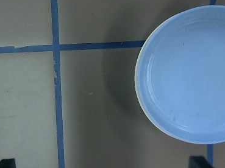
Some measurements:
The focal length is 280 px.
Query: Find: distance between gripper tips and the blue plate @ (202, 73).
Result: 33.3 cm.
